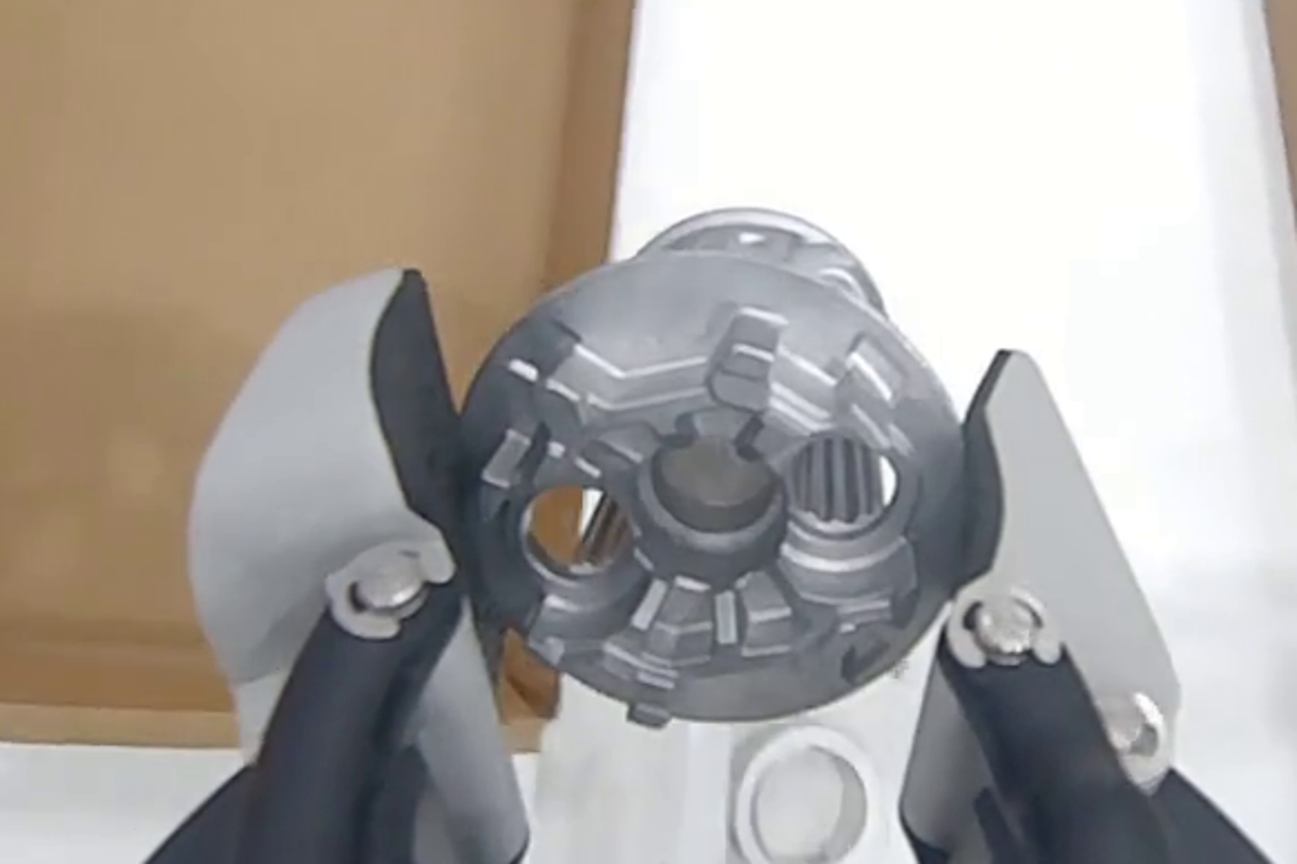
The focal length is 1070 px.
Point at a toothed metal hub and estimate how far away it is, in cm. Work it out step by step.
Location: (717, 501)
Edges: (575, 281), (838, 695)
Span in pixels = √((838 - 575)² + (695 - 281)²) = 490 px
Actual span ≈ 5.8 cm
Distance from the camera = focal length · actual span / span in pixels = 1070 · 5.8 / 490 = 12.7 cm
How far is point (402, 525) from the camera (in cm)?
10.2
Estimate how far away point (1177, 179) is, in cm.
42.5
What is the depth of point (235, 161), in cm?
31.9
